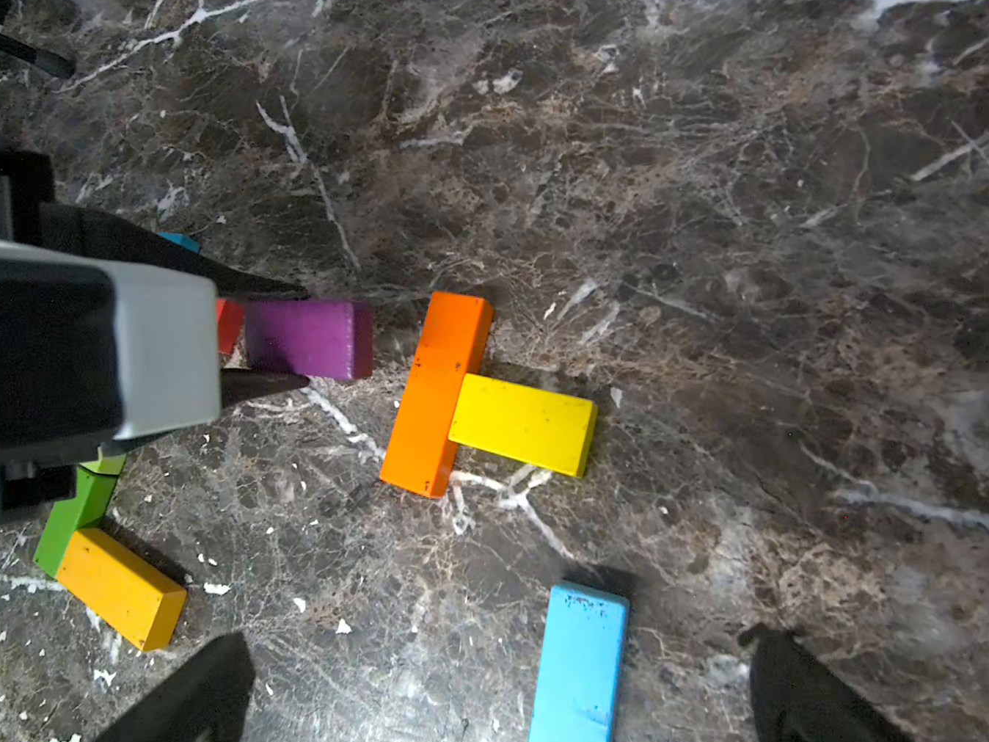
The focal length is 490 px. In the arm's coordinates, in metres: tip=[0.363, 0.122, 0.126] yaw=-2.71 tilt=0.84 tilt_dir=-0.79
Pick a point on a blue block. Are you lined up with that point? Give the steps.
Blue block: at (578, 687)
Spot straight below the gripper: (588, 606)
Error right in the image ~ -0.005 m
Error up in the image ~ -0.025 m
Image right, in the arm's axes = (cos(yaw), sin(yaw)) = (cos(-2.71), sin(-2.71)) = (-0.908, -0.418)
Image up, in the arm's axes = (-sin(yaw), cos(yaw)) = (0.418, -0.908)
Move = error right * image right + error up * image up = -0.005 * (-0.908, -0.418) + (-0.025) * (0.418, -0.908) = (-0.006, 0.025) m
New position = tip + move = (0.363, 0.122) + (-0.006, 0.025) = (0.357, 0.147) m
Distance to move = sqrt((-0.006)**2 + 0.025**2) = 0.026 m
Lined up (within 0.02 m)? 0.026 >= 0.02, so no
